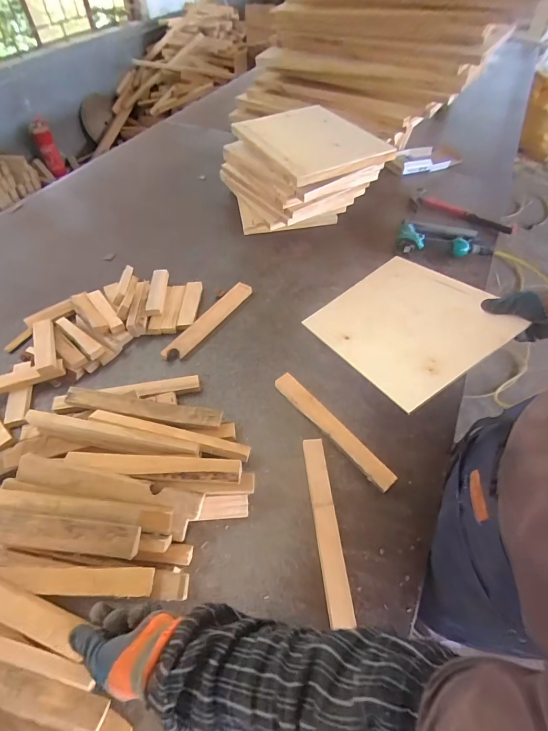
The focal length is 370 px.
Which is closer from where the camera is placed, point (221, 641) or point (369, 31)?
point (221, 641)

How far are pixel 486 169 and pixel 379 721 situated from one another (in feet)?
6.185

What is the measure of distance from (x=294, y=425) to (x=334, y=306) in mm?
318

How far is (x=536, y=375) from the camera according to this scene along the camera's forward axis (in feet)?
5.478

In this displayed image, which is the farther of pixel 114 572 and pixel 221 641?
pixel 114 572

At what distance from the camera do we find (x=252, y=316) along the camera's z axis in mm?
891

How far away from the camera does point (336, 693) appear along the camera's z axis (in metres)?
0.294

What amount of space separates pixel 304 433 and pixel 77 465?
0.388 metres

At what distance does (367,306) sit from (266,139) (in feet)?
1.847

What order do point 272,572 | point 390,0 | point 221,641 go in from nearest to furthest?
point 221,641 < point 272,572 < point 390,0

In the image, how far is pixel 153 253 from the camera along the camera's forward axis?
1064 millimetres

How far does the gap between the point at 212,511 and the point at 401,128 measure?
1.404 m

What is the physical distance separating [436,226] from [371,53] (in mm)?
755

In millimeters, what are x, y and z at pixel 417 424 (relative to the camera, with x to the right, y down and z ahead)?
(281, 115, 723)

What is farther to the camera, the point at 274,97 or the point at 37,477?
the point at 274,97

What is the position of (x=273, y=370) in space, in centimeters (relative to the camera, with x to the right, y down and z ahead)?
(-0.2, 1.0, 79.3)

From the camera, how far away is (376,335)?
74.8cm

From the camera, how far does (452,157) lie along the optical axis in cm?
143.3

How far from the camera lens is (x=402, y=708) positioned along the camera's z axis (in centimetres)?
25.6

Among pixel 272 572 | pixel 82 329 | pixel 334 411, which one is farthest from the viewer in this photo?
pixel 82 329

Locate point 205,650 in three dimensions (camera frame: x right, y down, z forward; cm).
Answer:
(-6.8, 28.4, 36.7)

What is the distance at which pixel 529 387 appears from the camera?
1.657m

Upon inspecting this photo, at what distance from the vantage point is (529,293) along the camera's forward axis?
63.5 centimetres
